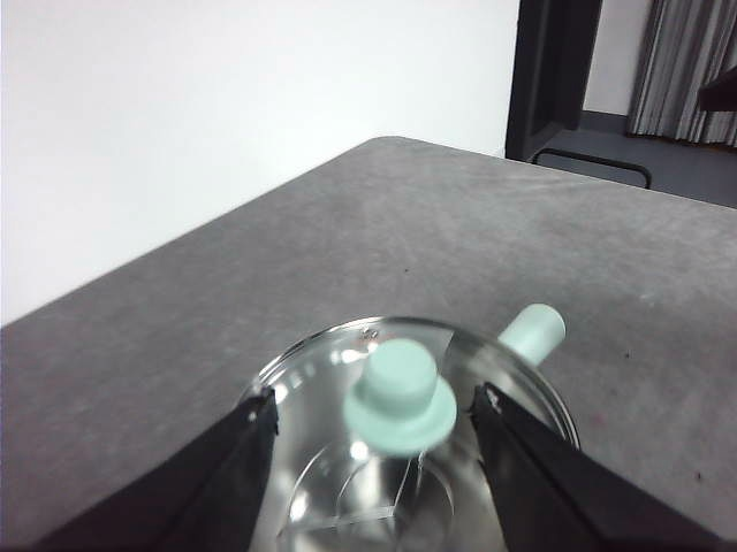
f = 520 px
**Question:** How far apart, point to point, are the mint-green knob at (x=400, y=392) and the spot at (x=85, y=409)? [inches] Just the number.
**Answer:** 13.7

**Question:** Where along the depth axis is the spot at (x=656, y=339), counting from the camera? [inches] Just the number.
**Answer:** 19.9

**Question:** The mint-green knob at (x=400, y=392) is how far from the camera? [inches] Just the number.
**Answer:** 8.4

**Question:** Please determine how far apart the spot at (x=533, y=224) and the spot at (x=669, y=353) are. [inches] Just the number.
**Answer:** 10.1

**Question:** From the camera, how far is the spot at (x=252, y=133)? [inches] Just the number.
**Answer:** 28.8

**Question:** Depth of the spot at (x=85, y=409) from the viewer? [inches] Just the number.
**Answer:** 17.4

